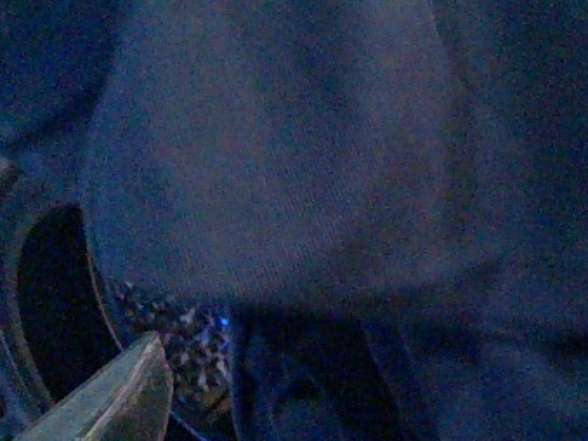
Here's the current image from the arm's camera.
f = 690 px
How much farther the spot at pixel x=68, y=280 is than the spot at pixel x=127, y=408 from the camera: 486 mm.
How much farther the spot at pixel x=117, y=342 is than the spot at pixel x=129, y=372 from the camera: 501 mm.
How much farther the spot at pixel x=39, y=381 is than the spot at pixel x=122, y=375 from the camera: 482 mm.
